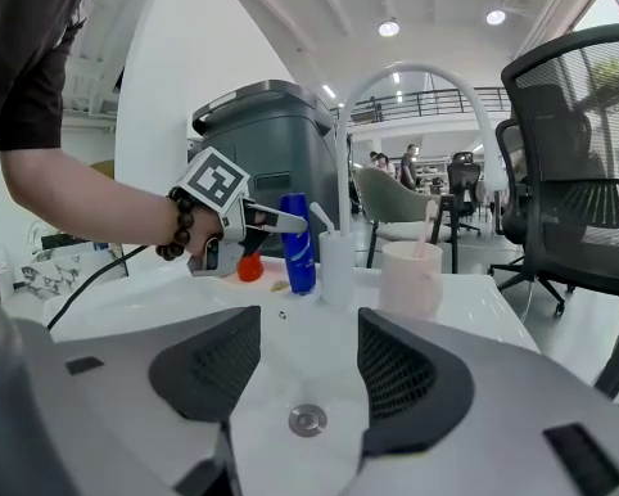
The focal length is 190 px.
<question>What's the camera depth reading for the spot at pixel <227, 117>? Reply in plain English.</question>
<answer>The spot at pixel <227, 117> sits 577 mm from the camera.</answer>
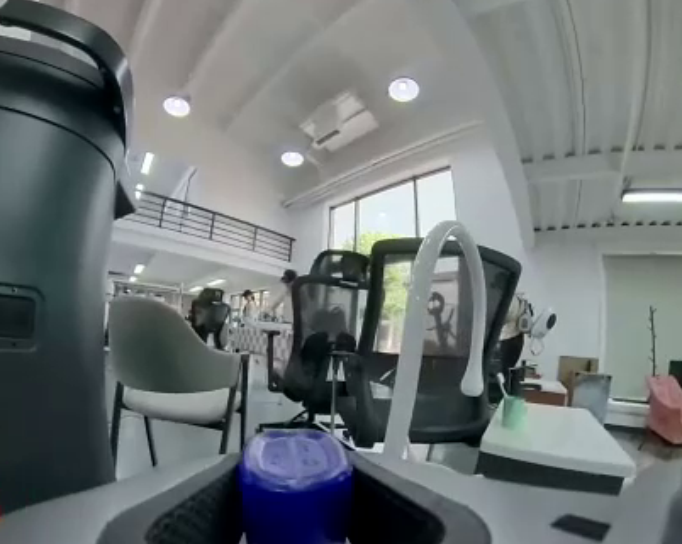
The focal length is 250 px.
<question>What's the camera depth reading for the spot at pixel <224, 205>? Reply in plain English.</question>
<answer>The spot at pixel <224, 205> sits 5536 mm from the camera.</answer>
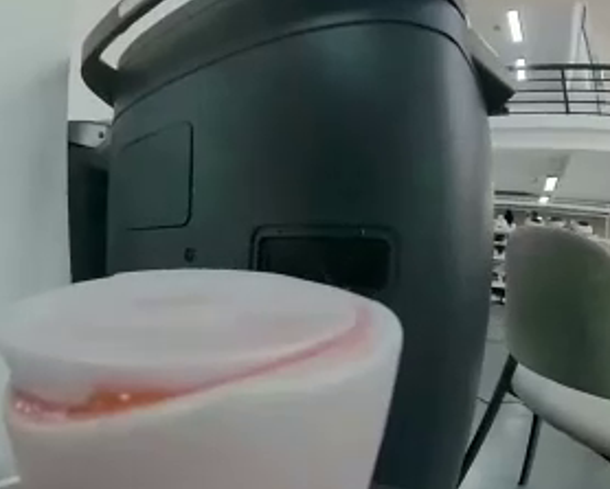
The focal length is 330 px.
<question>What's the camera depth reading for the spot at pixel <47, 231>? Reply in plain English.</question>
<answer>The spot at pixel <47, 231> sits 375 mm from the camera.</answer>
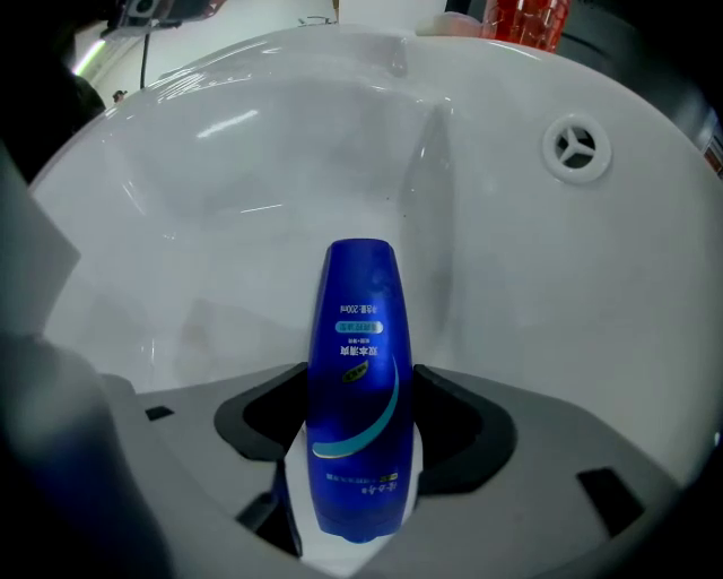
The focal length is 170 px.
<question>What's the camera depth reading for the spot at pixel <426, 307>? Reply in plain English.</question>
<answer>The spot at pixel <426, 307> sits 104 mm from the camera.</answer>
